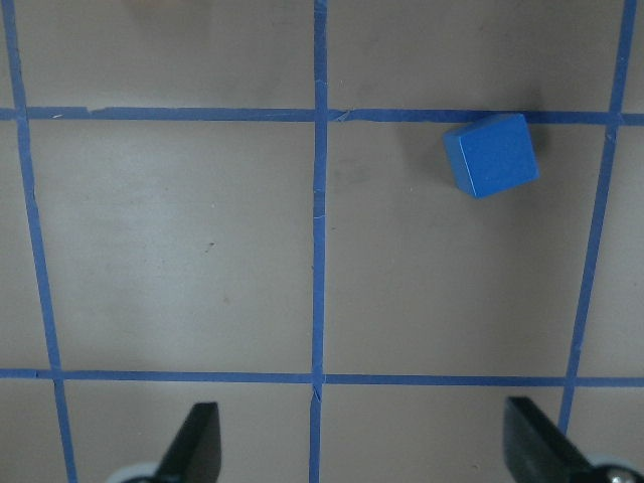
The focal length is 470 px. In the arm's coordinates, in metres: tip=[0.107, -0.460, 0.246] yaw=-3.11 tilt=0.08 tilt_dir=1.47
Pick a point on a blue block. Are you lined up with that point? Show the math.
Blue block: at (490, 153)
Where the gripper would land: (341, 253)
Offset right in the picture ≈ 0.108 m
Offset up in the picture ≈ 0.085 m
Picture right, in the arm's axes = (cos(yaw), sin(yaw)) = (cos(-3.11), sin(-3.11)) = (-1.000, -0.032)
Picture up, in the arm's axes = (-sin(yaw), cos(yaw)) = (0.032, -1.000)
Move = offset right × picture right + offset up × picture up = 0.108 × (-1.000, -0.032) + 0.085 × (0.032, -1.000) = (-0.105, -0.088) m
Target = tip + move = (0.107, -0.460) + (-0.105, -0.088) = (0.002, -0.548) m
Length of the move = √((-0.105)² + (-0.088)²) = 0.137 m
Lined up (within 0.02 m)? 0.137 ≥ 0.02, so no
